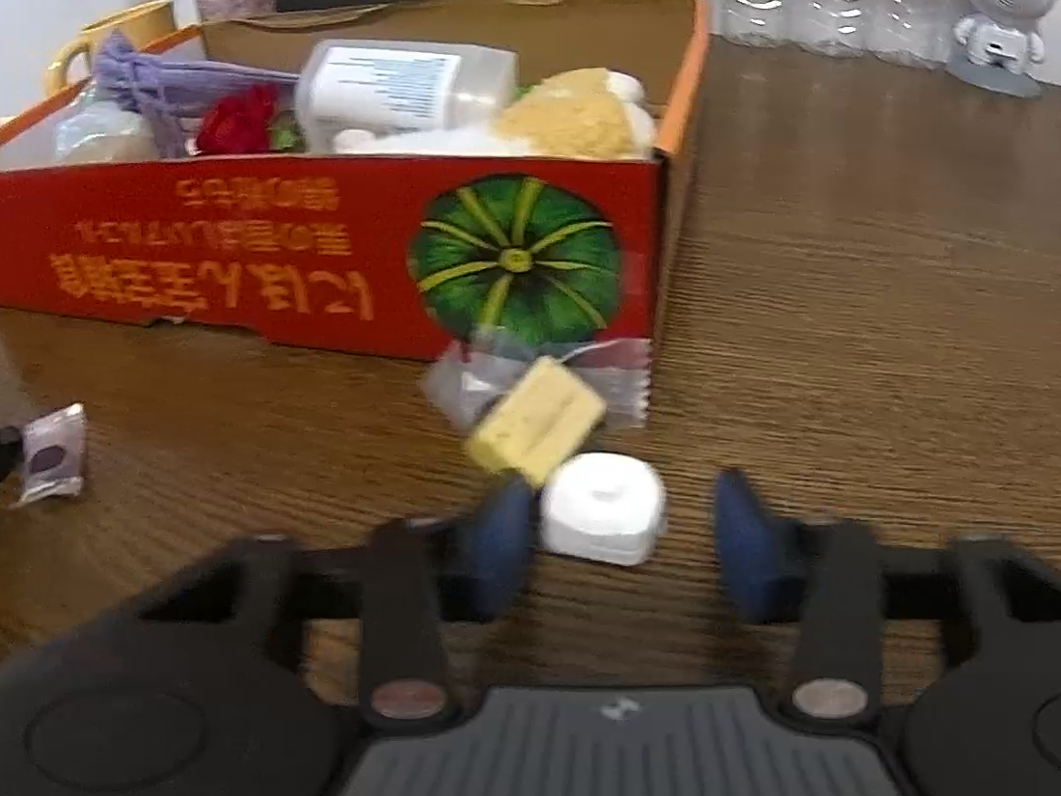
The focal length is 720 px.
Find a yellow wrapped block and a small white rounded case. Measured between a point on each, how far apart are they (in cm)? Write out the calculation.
Yellow wrapped block: pixel (537, 420), depth ≈ 17.6 cm
Small white rounded case: pixel (603, 507), depth ≈ 16.2 cm
Difference across the image ≈ 2.5 cm
Depth difference = 17.6 - 16.2 = 1.4 cm
Total distance = sqrt(difference across the image^2 + depth difference^2) = sqrt(2.5^2 + 1.4^2) = 2.9 cm
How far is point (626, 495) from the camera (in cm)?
16.5
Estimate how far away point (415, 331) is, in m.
0.211
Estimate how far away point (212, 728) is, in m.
0.046
